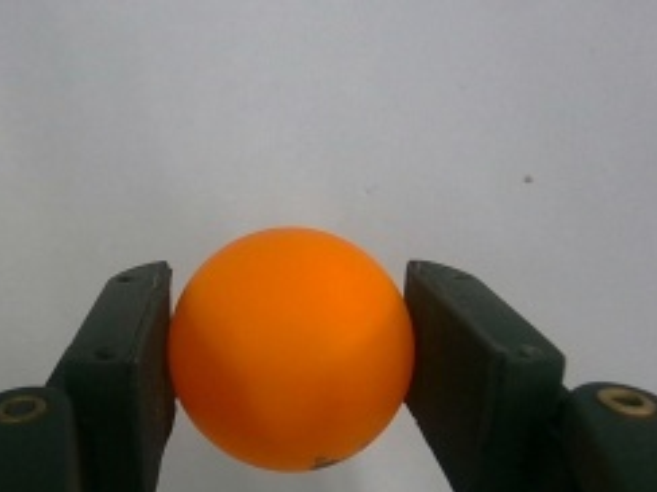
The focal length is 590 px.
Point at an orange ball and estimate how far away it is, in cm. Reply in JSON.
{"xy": [289, 329], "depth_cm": 9.0}
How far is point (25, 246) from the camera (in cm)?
18.2
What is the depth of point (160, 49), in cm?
18.7
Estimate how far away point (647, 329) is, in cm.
16.8
